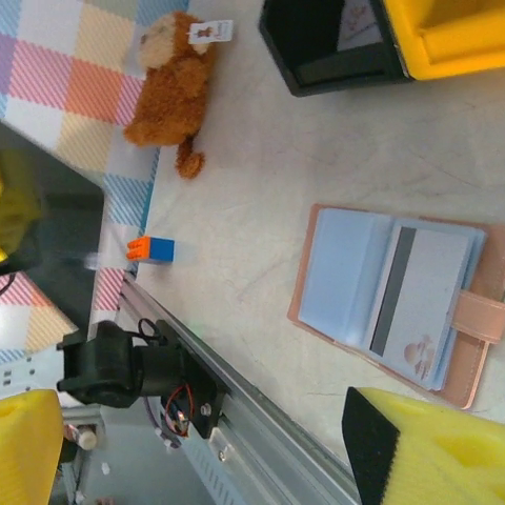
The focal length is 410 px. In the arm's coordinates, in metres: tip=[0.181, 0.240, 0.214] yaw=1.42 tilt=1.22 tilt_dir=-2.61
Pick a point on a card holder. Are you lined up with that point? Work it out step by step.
Card holder: pixel (480, 315)
Where the gripper would land if lowered straight down: right of the image
Error right in the image ≈ -0.027 m
Error up in the image ≈ 0.046 m
Image right, in the arm's axes = (cos(yaw), sin(yaw)) = (cos(1.42), sin(1.42)) = (0.150, 0.989)
Image up, in the arm's axes = (-sin(yaw), cos(yaw)) = (-0.989, 0.150)
Move = error right × image right + error up × image up = -0.027 × (0.150, 0.989) + 0.046 × (-0.989, 0.150) = (-0.050, -0.020) m
New position = tip + move = (0.181, 0.240) + (-0.050, -0.020) = (0.131, 0.220) m
Distance to move = √((-0.050)² + (-0.020)²) = 0.054 m
Lined up (within 0.02 m)? 0.054 ≥ 0.02, so no
